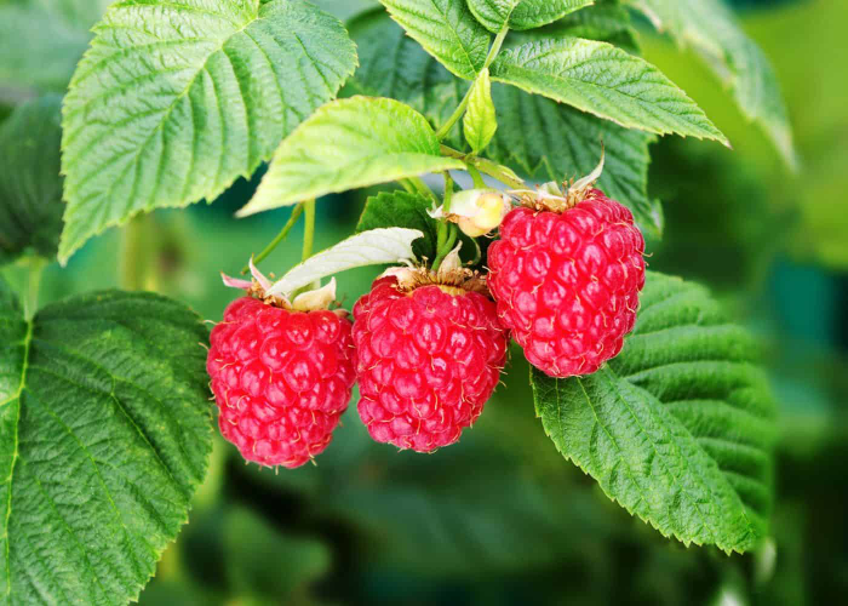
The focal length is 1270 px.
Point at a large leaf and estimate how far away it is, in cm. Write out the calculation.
Location: (672, 422)
Endpoints: (651, 274), (731, 550)
Size in pixels = √((731 − 651)² + (550 − 274)²) = 287 px
Real size ≈ 3.9 cm
Depth = focal length × real size ÷ size in pixels = 1270 × 3.9 ÷ 287 = 17.3 cm
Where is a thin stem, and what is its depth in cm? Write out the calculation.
Location: (468, 93)
Endpoints: (440, 139), (508, 27)
Size in pixels = √((508 − 440)² + (139 − 27)²) = 131 px
Real size ≈ 1.6 cm
Depth = focal length × real size ÷ size in pixels = 1270 × 1.6 ÷ 131 = 15.5 cm
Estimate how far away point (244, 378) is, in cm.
16.7
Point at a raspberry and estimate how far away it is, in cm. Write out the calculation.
Location: (568, 281)
Endpoints: (556, 376), (590, 189)
Size in pixels = √((590 − 556)² + (376 − 189)²) = 190 px
Real size ≈ 2.3 cm
Depth = focal length × real size ÷ size in pixels = 1270 × 2.3 ÷ 190 = 15.4 cm
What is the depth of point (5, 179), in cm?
20.8
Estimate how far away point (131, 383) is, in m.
0.173
